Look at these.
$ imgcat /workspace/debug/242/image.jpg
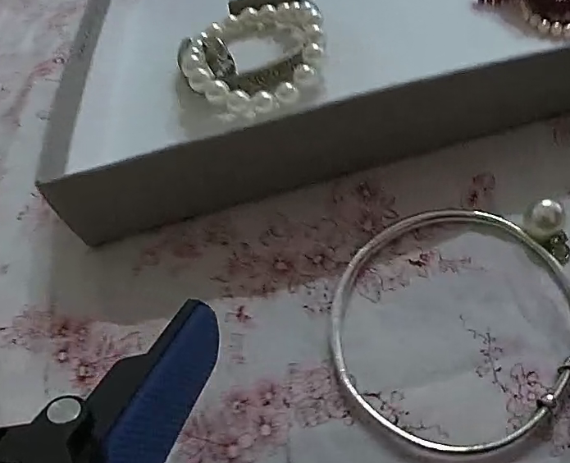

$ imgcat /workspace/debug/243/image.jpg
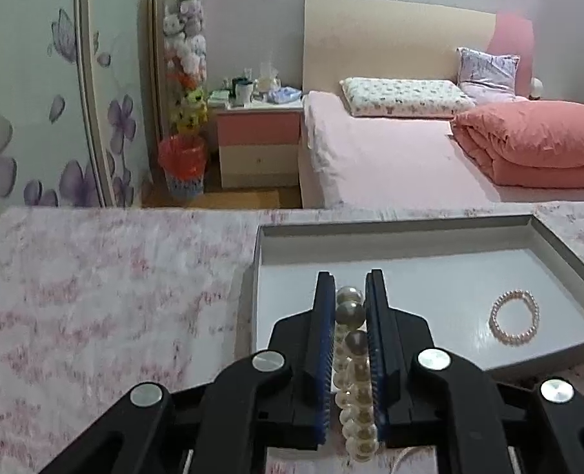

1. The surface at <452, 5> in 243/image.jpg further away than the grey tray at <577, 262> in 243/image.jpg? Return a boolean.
true
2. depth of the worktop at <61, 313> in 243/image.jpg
13.4 in
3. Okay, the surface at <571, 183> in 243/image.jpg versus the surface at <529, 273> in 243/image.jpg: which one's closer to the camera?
the surface at <529, 273> in 243/image.jpg
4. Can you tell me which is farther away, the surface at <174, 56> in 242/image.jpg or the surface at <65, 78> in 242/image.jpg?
the surface at <174, 56> in 242/image.jpg
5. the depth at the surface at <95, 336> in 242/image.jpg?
6.1 in
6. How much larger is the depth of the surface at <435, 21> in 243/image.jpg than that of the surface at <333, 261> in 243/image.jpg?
61.2 in
